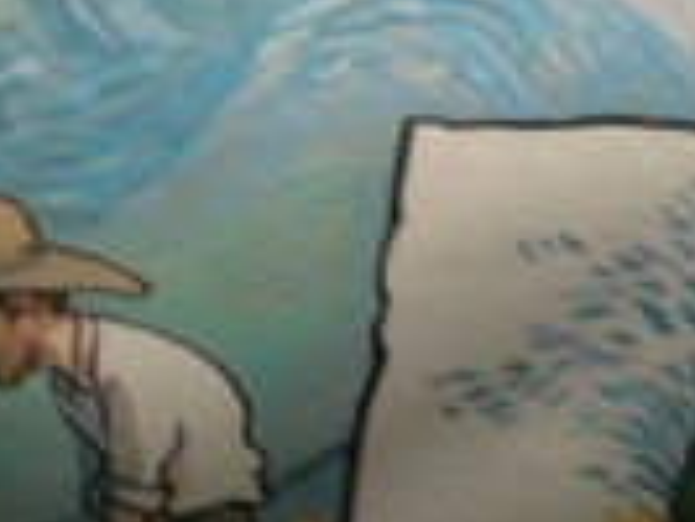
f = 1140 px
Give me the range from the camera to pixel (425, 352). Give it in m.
0.075 m.
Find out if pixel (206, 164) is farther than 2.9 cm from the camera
Yes.
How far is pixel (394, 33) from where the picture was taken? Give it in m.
Roughly 0.070 m.
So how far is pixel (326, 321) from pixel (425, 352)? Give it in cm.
0.7 cm or so.
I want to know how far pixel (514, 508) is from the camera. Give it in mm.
Looks like 78 mm.
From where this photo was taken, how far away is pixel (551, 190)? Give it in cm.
Around 7.3 cm.
